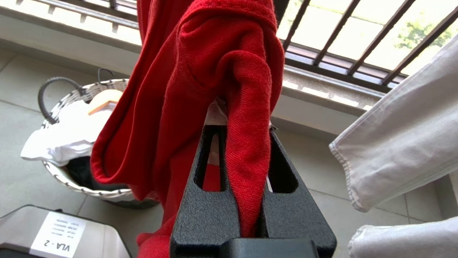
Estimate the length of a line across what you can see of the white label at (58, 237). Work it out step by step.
Physical span ≈ 10.0 cm
Edge pixels: (39, 229), (77, 245)
Apparent span = sqrt((77 - 39)^2 + (245 - 229)^2) = 41 px
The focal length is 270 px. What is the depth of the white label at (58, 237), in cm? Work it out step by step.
Depth = focal length * physical span / apparent span = 270 * 10.0 / 41 = 65.9 cm
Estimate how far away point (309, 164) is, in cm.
111.8
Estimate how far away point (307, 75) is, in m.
1.004
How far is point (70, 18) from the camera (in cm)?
101.9
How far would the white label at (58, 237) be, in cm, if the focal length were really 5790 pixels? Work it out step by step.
Depth = focal length * physical span / apparent span = 5790 * 10.0 / 41 = 1412.2 cm
